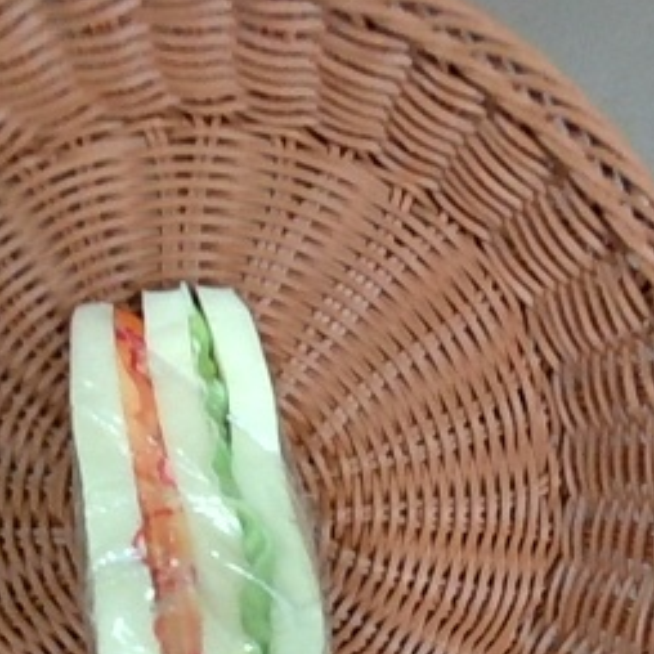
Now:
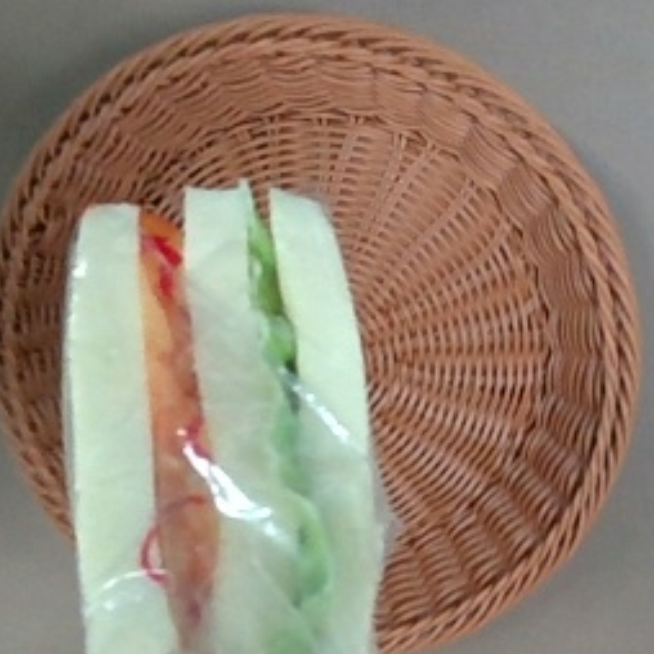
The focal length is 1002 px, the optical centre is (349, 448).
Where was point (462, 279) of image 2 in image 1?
[451, 426]
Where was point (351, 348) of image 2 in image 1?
moved
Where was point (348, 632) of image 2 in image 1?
moved
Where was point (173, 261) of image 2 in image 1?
moved
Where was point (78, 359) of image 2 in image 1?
moved
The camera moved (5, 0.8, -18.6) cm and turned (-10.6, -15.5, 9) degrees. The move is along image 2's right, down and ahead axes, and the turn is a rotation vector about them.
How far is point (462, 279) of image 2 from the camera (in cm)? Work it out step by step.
Same point in image 1: (451, 426)
Lens distortion: small
Corrected for the turn = (451, 426) rotated by (10.6, 15.5, -9) degrees = (725, 189)
Parallax in x = 725 - 462 = 263 px
Pixels from centre = 725 - 349 = 376 px
Depth = (focal length · move right - pixels from centre · move ahead) / parallax = (1002 · 5 - 376 · (-18.6)) / 263 = (5010 - (-6993.6)) / 263 = 12003.6 / 263 = 45.6 cm
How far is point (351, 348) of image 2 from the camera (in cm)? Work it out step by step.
Same point in image 1: it moved, so can't triangulate
Depth by eye ≈ 14.1 cm
